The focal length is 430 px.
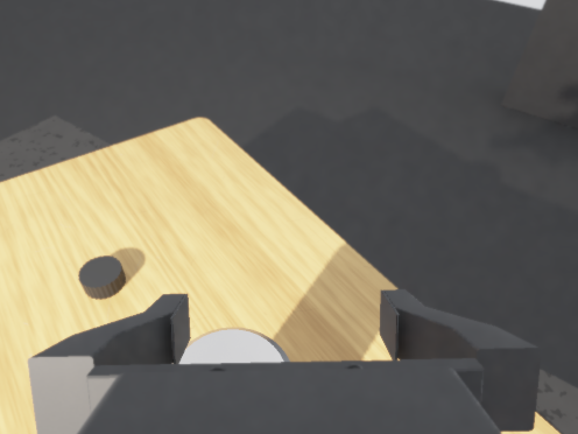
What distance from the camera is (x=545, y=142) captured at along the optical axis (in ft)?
7.418

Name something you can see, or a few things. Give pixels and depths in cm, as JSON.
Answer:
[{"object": "cap", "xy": [101, 277], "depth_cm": 37.9}]

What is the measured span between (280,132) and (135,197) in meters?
1.809

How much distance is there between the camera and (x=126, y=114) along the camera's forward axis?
90.64 inches

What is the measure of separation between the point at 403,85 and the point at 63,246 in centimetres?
256.3

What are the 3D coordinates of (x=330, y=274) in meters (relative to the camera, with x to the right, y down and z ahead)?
(0.040, 0.055, 0.413)

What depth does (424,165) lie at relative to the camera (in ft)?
6.825

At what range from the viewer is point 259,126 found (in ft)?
7.445

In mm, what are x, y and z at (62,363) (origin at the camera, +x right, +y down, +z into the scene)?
(-59, 38, 112)

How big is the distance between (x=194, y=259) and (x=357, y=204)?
58.63 inches

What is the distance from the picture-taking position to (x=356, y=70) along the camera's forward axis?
278.9 cm

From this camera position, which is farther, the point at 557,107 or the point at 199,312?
the point at 557,107

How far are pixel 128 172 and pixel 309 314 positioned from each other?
0.935 ft

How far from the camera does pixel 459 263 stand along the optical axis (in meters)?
1.639

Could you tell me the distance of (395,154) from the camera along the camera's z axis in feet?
7.001

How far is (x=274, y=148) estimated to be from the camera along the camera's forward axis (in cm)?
213.0

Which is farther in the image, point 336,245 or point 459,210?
point 459,210

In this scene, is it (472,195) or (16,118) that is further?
(16,118)
